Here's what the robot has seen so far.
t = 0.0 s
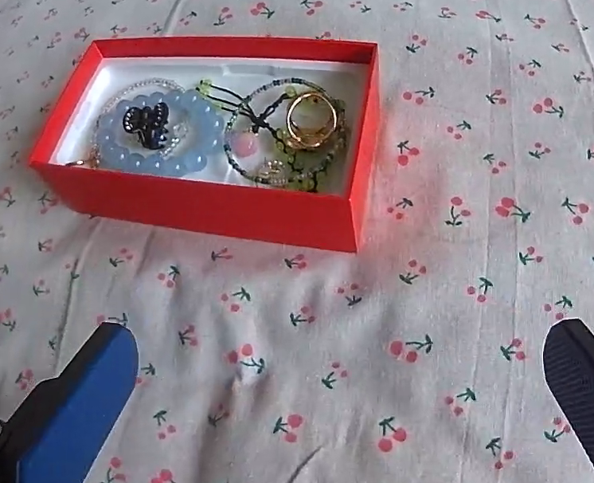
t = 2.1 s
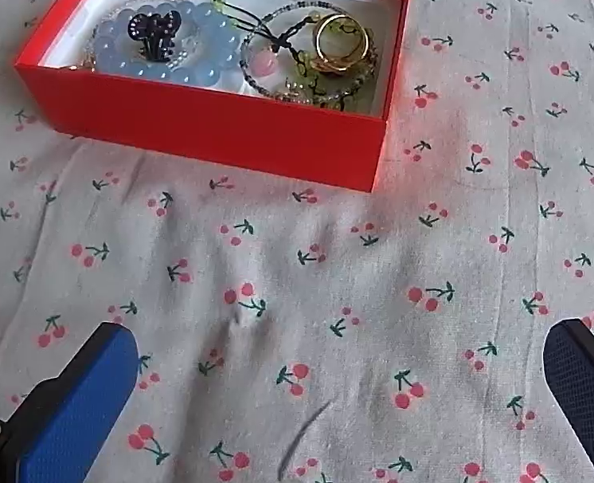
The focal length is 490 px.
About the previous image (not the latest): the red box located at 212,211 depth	9.3 inches
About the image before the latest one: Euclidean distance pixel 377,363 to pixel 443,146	4.9 inches
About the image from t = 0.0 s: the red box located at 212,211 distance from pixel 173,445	4.5 inches
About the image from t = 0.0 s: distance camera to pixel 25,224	11.1 inches
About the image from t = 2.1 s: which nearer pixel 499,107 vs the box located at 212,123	the box located at 212,123
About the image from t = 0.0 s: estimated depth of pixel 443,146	10.3 inches
